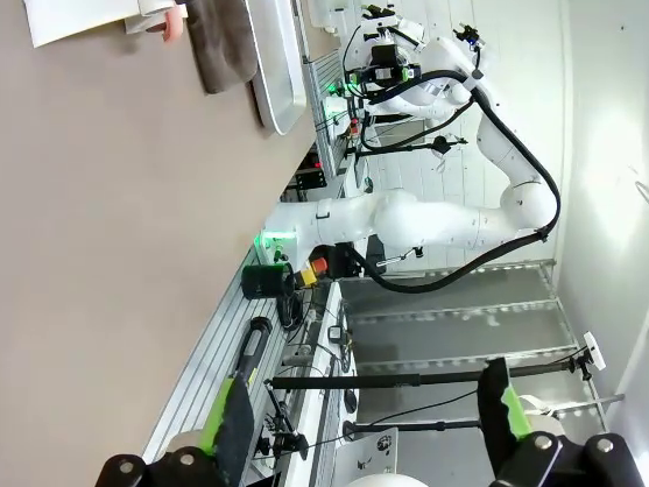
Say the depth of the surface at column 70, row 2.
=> The surface at column 70, row 2 sits about 23.3cm away.
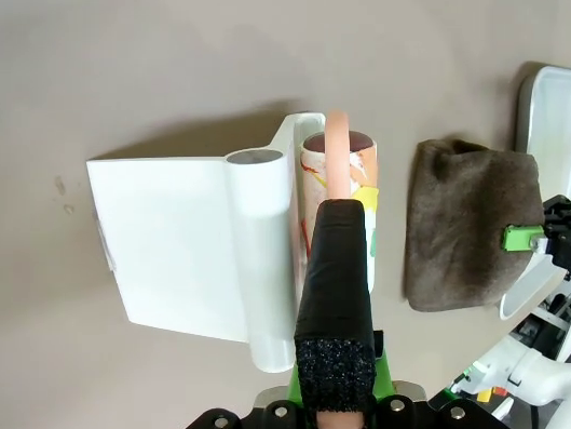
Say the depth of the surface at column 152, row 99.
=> The surface at column 152, row 99 sits about 19.9cm away.
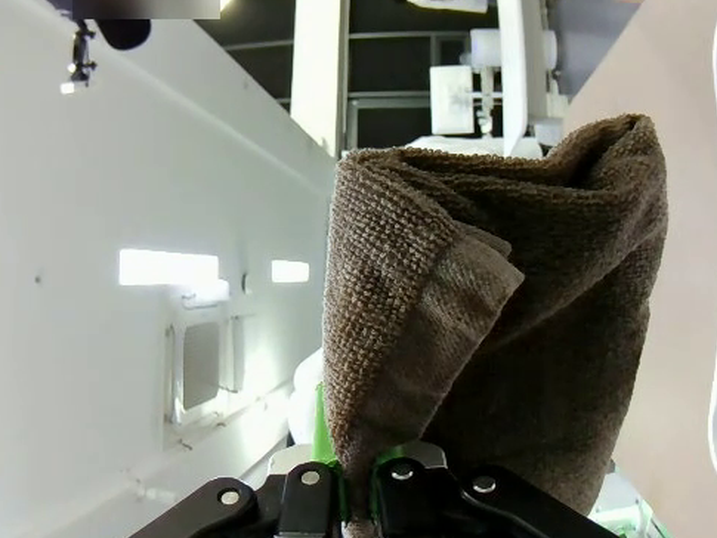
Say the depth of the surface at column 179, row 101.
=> The surface at column 179, row 101 sits about 288.4cm away.
